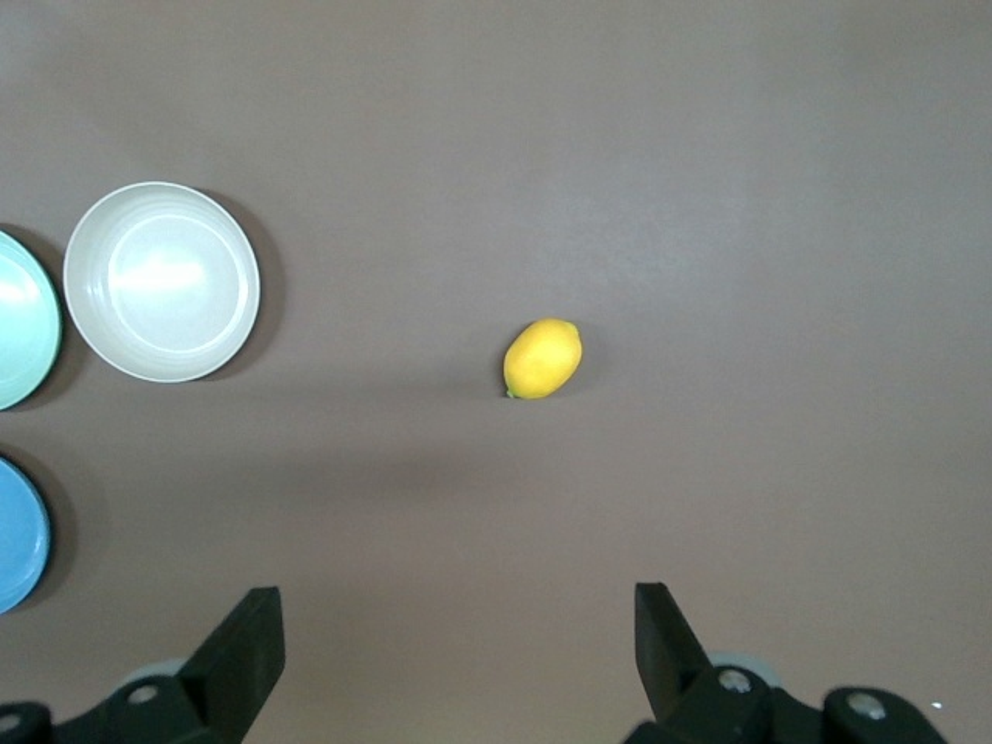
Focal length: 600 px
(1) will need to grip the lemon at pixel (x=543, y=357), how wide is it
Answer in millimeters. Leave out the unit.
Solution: 63
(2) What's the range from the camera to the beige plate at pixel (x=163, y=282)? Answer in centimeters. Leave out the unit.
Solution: 60.8
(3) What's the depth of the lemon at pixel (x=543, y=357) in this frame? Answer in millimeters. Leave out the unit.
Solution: 560
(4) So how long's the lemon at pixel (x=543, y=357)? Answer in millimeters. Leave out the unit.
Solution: 93
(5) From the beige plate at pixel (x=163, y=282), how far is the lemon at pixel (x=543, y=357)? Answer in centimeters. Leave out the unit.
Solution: 39.4
